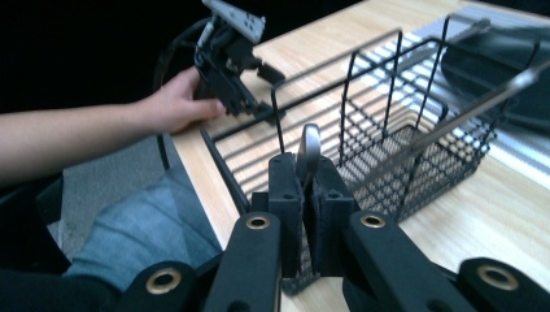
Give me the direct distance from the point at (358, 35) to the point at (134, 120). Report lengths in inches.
Somewhere around 15.7 inches.
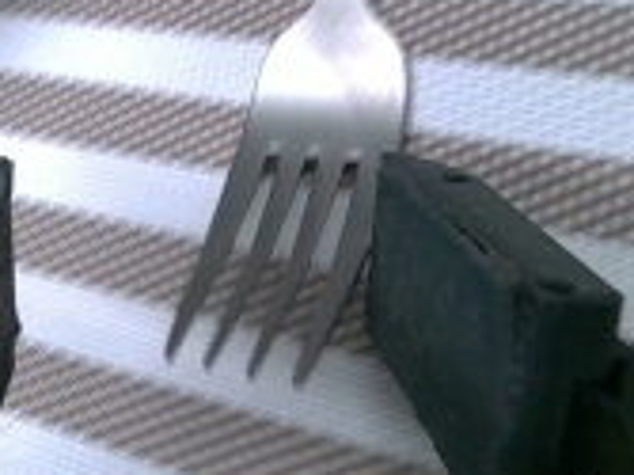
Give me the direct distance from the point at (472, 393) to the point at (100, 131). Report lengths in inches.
Somewhere around 3.2 inches.
